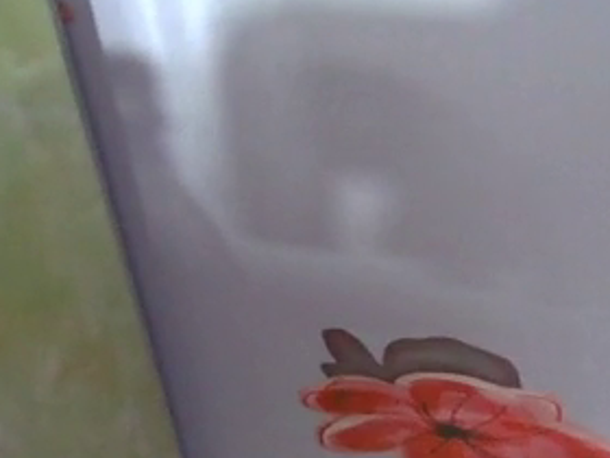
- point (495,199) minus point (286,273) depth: -1.8 inches
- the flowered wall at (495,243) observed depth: 10.9 inches
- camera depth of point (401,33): 9.7 inches
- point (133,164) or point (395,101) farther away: point (133,164)
